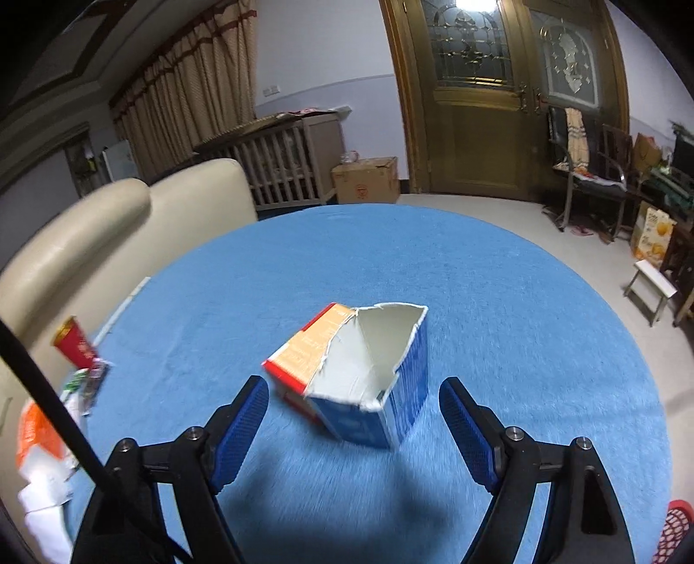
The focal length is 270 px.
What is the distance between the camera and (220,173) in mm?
654

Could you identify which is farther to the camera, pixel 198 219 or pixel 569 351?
pixel 198 219

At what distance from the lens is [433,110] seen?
171.6 centimetres

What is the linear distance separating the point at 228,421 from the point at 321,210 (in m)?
0.524

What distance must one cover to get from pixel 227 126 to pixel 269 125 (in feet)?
3.849

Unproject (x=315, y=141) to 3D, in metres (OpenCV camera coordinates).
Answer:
(-0.251, -1.171, 1.629)

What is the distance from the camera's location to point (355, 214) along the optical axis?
488 millimetres

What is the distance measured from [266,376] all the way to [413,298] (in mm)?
169

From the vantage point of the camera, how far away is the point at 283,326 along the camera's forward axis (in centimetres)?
28.2

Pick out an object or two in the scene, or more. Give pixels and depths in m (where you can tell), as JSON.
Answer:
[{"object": "cardboard carton", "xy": [373, 382]}, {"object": "round blue tablecloth", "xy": [520, 329], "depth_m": 0.221}, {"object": "orange box", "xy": [306, 347], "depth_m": 0.188}]

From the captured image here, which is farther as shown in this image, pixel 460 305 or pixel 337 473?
pixel 460 305

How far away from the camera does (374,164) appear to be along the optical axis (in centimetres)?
187.9

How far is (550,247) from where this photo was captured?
134.5 cm

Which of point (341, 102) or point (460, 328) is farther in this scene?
point (341, 102)

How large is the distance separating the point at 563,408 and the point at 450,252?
0.247 metres

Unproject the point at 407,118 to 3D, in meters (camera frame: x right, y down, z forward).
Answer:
(0.474, -1.572, 1.798)

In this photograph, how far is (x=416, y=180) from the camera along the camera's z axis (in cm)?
215.6

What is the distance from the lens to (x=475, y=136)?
1743mm
